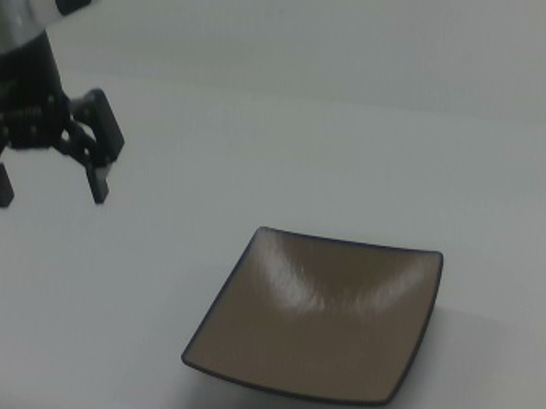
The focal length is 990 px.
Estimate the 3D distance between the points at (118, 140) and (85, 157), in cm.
3.1
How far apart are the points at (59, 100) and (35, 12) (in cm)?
8.5
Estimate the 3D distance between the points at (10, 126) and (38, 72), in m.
0.064
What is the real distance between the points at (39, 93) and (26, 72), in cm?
2.3
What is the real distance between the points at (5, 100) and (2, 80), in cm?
1.8
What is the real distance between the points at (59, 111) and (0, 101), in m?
0.052
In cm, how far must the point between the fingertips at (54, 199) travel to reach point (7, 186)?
4.5
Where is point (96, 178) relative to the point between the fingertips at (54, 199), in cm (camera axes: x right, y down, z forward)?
4.1, -2.0, -3.2
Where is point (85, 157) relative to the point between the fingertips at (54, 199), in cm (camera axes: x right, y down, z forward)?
3.4, -3.9, -5.0
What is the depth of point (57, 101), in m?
0.818
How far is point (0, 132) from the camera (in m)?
0.832
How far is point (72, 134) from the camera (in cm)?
85.5
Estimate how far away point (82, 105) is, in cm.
81.9
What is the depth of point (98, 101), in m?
0.822
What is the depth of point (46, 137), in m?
0.829
